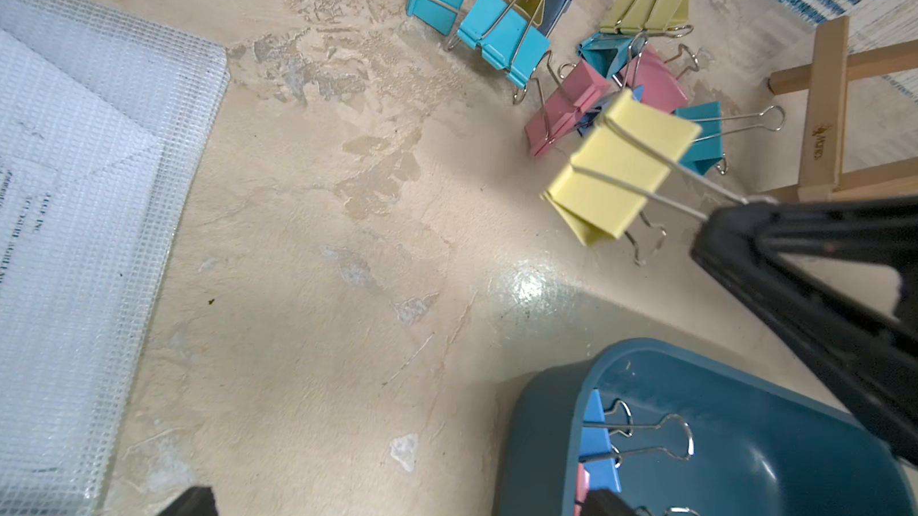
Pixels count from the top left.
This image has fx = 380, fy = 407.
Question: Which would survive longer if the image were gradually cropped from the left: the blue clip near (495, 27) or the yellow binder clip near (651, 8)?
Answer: the yellow binder clip

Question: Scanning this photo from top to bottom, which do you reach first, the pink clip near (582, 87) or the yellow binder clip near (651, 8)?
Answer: the yellow binder clip

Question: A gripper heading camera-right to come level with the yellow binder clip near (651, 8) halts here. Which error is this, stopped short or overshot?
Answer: stopped short

